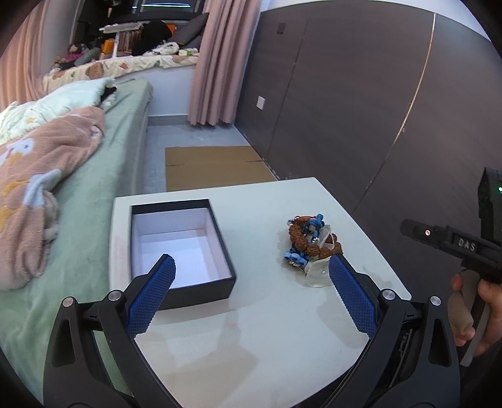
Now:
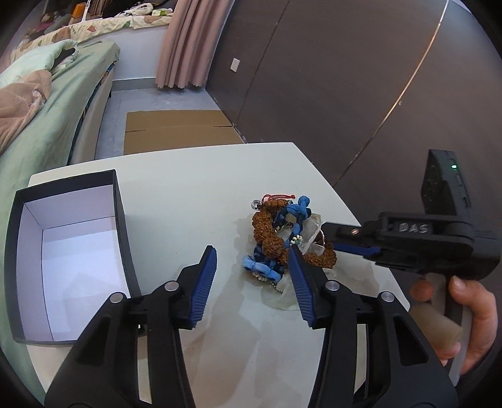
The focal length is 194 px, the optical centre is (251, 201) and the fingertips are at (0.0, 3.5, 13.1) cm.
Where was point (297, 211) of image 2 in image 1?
[315, 223]
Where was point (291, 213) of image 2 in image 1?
[312, 224]
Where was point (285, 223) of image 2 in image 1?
[309, 231]
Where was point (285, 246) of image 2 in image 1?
[308, 243]
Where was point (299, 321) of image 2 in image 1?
[319, 294]
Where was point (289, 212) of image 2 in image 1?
[311, 224]
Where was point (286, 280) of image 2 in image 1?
[310, 265]
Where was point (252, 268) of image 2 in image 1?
[289, 257]
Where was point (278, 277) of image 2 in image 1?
[305, 262]
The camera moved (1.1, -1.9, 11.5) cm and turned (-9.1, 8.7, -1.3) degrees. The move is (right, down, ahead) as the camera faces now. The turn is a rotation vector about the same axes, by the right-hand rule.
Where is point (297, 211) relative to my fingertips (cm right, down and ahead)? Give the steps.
In image 1: (315, 223)
Lens distortion: too large to triangulate
Depth ≈ 16.9 cm
Right of the camera = (x − centre x) × depth / focal length = (297 − 251) × 16.9 / 194 = 4.0 cm
Down from the camera = (y − centre y) × depth / focal length = (211 − 201) × 16.9 / 194 = 0.9 cm
From the fingertips = (right, down, depth) − fingertips = (4.0, 0.9, 16.9) − (0.0, 3.5, 13.1) = (4.0, -2.6, 3.8) cm
Would the fingertips close on that exact spot? no
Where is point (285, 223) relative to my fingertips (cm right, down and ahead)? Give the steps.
In image 1: (309, 231)
Lens distortion: too large to triangulate
Depth ≈ 17.6 cm
Right of the camera = (x − centre x) × depth / focal length = (285 − 251) × 17.6 / 194 = 3.1 cm
Down from the camera = (y − centre y) × depth / focal length = (223 − 201) × 17.6 / 194 = 2.0 cm
From the fingertips = (right, down, depth) − fingertips = (3.1, 2.0, 17.6) − (0.0, 3.5, 13.1) = (3.1, -1.5, 4.5) cm
Would the fingertips close on that exact spot? no
